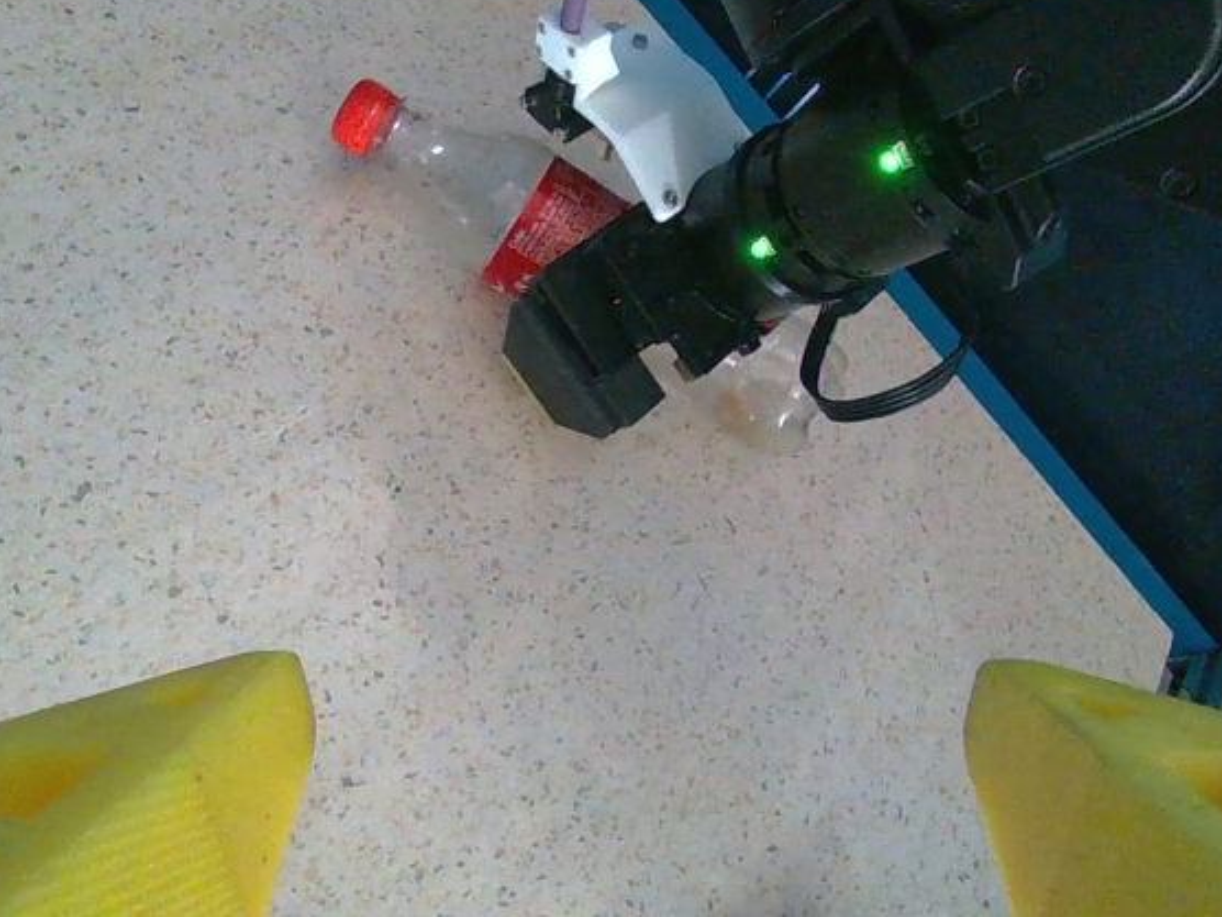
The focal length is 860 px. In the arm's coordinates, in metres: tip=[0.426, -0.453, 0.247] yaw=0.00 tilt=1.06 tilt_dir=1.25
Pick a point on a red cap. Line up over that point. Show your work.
Red cap: at (363, 124)
Going straight down, the gripper lands at: (290, 797)
Offset right in the image ≈ -0.024 m (measured in the arm's xy plane; from this camera angle, the point appears right of the landing spot)
Offset up in the image ≈ 0.248 m
Image right, in the arm's axes = (cos(yaw), sin(yaw)) = (cos(0.00), sin(0.00)) = (1.000, 0.000)
Image up, in the arm's axes = (-sin(yaw), cos(yaw)) = (0.000, 1.000)
Move = offset right × image right + offset up × image up = -0.024 × (1.000, 0.000) + 0.248 × (0.000, 1.000) = (-0.024, 0.248) m
Target = tip + move = (0.426, -0.453) + (-0.024, 0.248) = (0.402, -0.205) m
Length of the move = √((-0.024)² + 0.248²) = 0.249 m
Lined up to begin with (within 0.02 m)? 0.249 ≥ 0.02, so no
